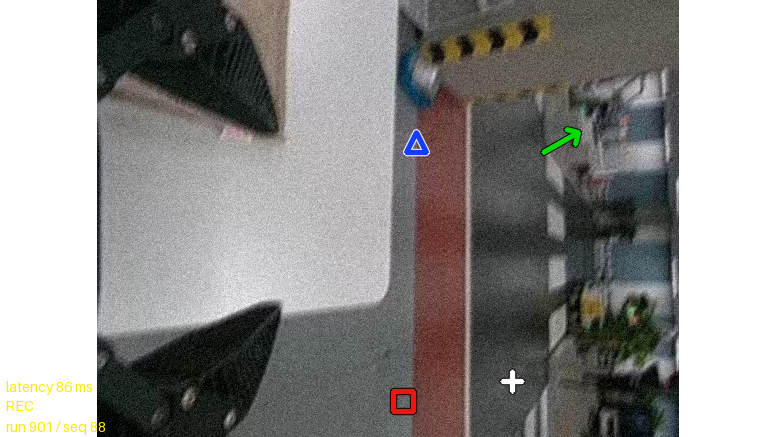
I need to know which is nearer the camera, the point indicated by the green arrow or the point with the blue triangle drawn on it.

The point with the blue triangle drawn on it.

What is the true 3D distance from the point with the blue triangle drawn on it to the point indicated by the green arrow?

525 centimeters.

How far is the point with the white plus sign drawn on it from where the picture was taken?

409 centimeters.

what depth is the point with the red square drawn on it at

220 centimeters.

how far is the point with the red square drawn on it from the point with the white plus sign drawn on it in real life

237 centimeters.

